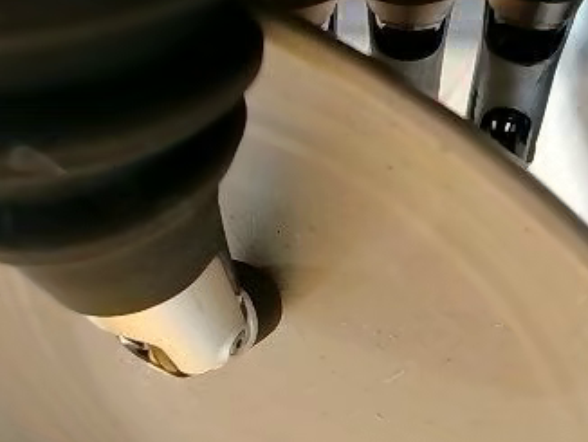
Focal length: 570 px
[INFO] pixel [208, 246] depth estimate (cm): 8.7
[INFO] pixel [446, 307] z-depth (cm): 10.6
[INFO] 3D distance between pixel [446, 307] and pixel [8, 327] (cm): 13.9
